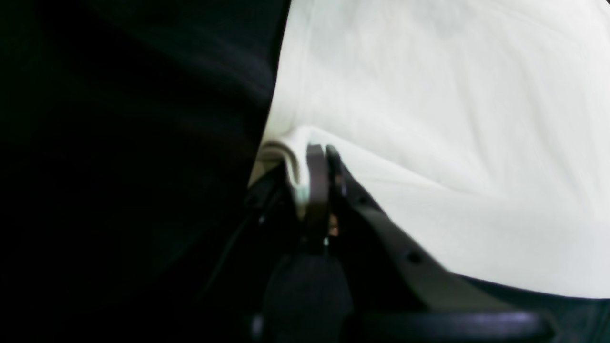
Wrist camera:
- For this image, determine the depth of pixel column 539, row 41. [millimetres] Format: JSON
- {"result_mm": 228}
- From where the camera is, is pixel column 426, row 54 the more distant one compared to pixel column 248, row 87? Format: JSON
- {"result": true}
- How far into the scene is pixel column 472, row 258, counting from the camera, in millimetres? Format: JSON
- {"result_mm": 183}
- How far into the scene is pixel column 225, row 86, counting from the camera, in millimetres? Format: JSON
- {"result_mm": 167}
